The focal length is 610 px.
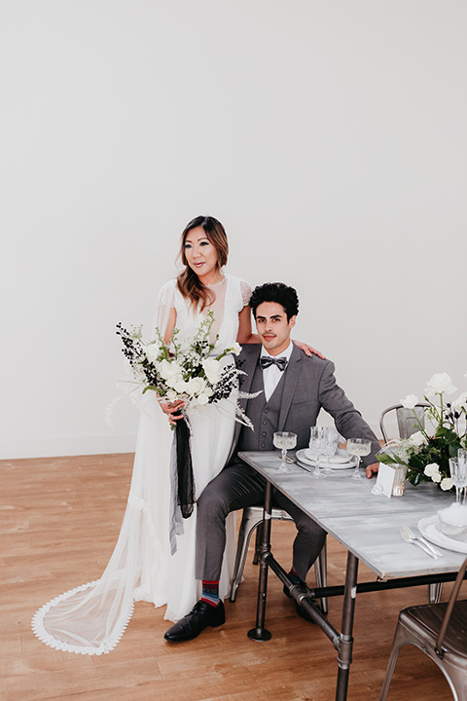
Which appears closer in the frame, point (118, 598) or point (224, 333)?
point (118, 598)

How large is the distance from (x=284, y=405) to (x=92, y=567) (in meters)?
1.31

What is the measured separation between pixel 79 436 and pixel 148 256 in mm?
1669

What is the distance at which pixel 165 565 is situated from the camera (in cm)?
271

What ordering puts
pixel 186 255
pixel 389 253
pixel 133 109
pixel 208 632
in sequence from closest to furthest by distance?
pixel 208 632, pixel 186 255, pixel 133 109, pixel 389 253

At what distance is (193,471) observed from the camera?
8.34 feet

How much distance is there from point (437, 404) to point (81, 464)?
12.0ft

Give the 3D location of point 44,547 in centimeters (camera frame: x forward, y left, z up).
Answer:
(329, 102, -106)

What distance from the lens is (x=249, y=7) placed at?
543cm

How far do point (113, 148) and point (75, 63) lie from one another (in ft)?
2.37

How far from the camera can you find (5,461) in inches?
196

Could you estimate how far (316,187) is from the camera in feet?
19.0

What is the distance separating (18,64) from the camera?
16.1 feet

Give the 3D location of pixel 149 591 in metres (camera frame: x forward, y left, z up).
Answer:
(2.74, 0.38, -1.08)

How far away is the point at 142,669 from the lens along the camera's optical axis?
7.36 feet

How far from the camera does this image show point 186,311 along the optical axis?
3.01m

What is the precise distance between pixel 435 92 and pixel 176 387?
5.21 m

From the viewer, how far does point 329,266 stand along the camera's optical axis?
19.4ft

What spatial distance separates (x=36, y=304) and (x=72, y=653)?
3.32m

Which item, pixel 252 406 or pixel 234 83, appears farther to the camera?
pixel 234 83

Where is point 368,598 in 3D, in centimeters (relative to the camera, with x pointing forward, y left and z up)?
(288, -64, -117)

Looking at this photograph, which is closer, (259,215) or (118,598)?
(118,598)

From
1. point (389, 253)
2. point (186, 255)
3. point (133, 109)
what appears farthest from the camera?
point (389, 253)
